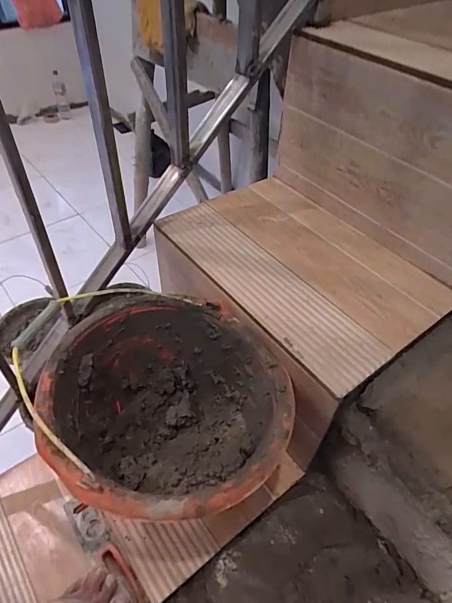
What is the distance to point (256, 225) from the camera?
639mm

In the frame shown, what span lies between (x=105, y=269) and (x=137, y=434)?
0.849 feet

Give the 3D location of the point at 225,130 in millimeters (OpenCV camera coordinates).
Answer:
(-5, -816, 1883)

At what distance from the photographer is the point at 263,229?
62.9 centimetres

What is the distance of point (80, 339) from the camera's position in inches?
19.95

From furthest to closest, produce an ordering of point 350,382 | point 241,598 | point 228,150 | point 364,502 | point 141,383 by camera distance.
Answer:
point 228,150 → point 141,383 → point 364,502 → point 241,598 → point 350,382

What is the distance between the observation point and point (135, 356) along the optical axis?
592mm

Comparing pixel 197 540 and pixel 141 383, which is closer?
pixel 197 540

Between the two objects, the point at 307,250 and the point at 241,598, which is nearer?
the point at 241,598

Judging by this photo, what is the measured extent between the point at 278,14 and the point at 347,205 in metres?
0.300

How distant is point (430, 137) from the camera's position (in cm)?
49.8

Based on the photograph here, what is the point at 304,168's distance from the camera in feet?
2.285

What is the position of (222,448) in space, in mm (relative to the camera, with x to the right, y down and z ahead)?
(-5, 184, 495)

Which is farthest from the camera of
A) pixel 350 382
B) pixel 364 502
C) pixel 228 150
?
pixel 228 150

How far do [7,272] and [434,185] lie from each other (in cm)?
172.5

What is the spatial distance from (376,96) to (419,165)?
0.110m

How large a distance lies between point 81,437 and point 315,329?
316 mm

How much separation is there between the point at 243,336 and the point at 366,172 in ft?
1.027

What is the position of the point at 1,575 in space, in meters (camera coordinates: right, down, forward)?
(-0.379, 0.462, 0.665)

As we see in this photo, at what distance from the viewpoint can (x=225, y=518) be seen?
54.2 cm

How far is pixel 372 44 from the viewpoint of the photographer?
55.4 cm

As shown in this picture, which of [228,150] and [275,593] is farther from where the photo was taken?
[228,150]

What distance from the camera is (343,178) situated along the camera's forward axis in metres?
0.642
